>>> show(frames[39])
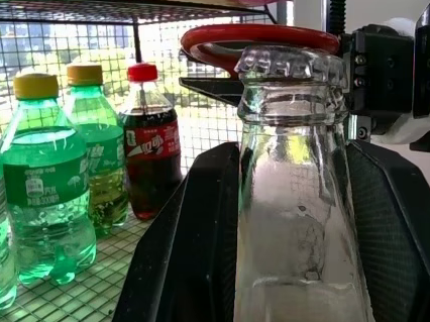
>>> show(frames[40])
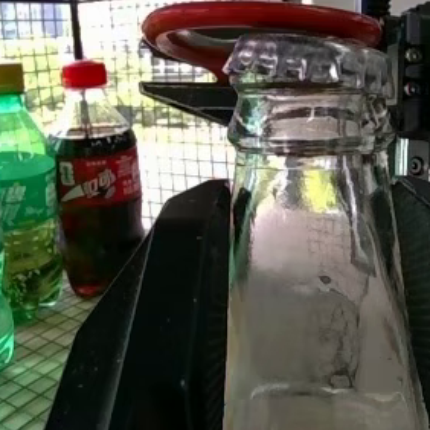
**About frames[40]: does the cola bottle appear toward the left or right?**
left

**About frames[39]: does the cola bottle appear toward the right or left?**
left

